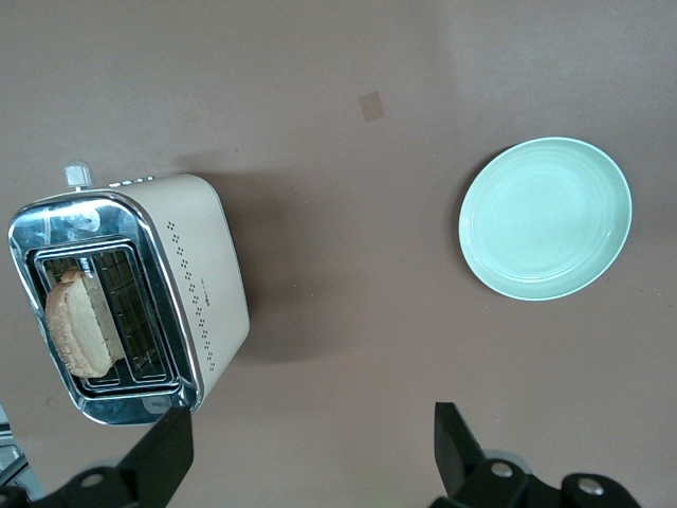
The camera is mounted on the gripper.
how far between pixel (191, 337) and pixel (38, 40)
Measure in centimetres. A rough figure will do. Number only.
42
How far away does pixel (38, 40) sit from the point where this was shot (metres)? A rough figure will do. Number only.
0.50
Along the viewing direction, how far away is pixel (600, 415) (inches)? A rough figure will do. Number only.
23
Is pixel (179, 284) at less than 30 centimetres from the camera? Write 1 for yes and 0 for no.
0
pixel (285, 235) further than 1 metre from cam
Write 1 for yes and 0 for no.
0
